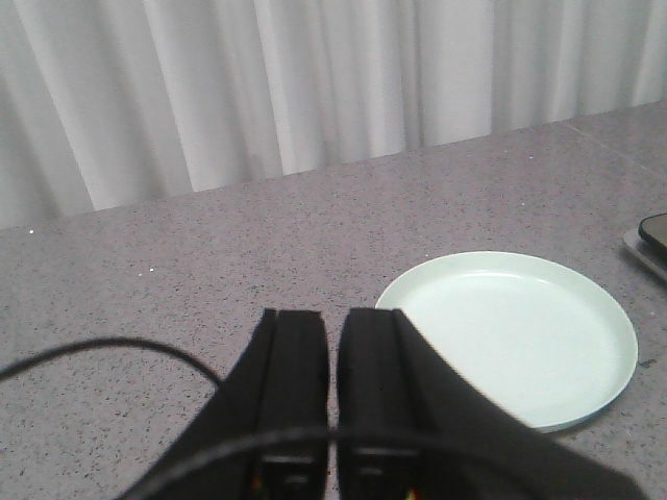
Question: Is the point at <192, 289> or the point at <186, 477> the nearer one?
Answer: The point at <186, 477> is nearer.

Question: Which sits in front relative to the camera, the point at <172, 95> or the point at <159, 285>?
Answer: Going with the point at <159, 285>.

Question: From the point at <186, 477>, how far is the point at <347, 75>? Use millimetres.
Answer: I'd say 664 millimetres.

